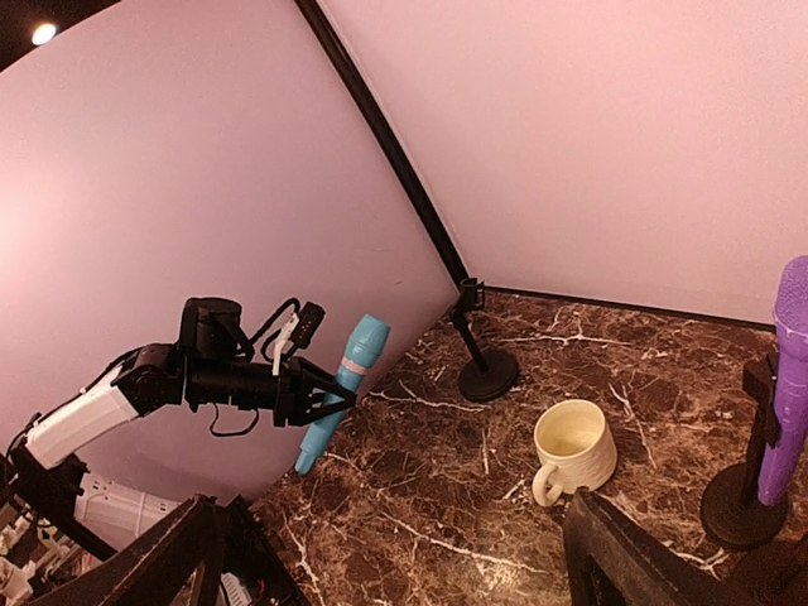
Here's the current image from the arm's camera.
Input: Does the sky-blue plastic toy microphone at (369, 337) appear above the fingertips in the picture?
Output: Yes.
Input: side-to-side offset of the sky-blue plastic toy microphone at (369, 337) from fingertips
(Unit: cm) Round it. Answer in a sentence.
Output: My estimate is 3 cm left.
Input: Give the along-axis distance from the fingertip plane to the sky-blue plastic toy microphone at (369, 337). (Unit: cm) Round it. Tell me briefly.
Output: Close to 40 cm.
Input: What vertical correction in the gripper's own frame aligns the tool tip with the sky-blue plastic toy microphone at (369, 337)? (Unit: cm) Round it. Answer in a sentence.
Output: Move 18 cm down.
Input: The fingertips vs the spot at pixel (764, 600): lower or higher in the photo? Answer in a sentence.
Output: The fingertips are higher in the photo.
